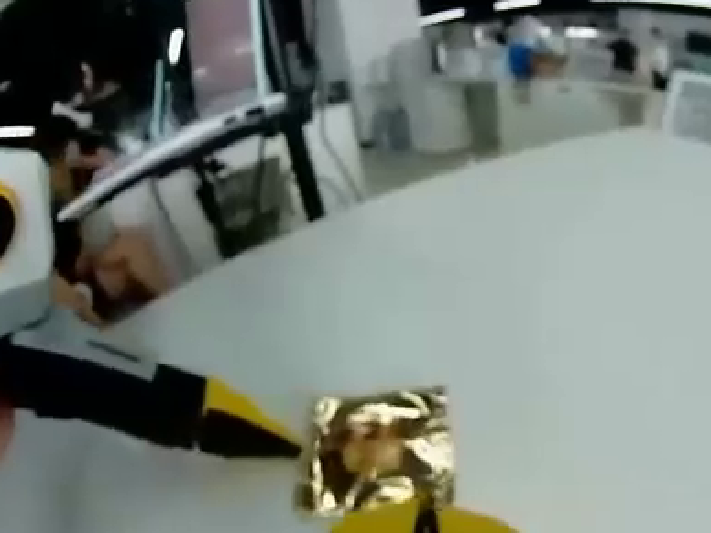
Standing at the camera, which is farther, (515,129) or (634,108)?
(515,129)

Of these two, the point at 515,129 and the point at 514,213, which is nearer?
the point at 514,213

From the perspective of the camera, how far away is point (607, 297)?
0.640 ft

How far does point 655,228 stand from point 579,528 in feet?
0.884

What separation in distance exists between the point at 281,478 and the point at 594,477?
12.8 cm

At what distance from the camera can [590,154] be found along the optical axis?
46.4 centimetres

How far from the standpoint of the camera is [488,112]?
2.718 m

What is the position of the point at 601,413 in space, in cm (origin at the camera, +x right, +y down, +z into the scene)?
(10.2, 6.0, 13.1)

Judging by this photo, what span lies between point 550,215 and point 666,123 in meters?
1.217

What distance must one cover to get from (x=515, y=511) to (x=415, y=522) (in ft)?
0.173

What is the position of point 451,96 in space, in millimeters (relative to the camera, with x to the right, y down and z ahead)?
(737, -1453, 2981)

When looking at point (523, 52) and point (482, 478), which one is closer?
point (482, 478)

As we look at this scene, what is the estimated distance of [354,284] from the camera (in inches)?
10.84

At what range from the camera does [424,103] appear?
10.383 ft

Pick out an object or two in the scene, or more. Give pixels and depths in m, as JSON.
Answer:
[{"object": "crumpled gold foil sachet", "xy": [378, 449], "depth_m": 0.144}]

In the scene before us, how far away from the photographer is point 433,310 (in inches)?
8.89

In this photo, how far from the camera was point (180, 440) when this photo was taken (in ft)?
0.455

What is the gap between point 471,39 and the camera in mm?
3768
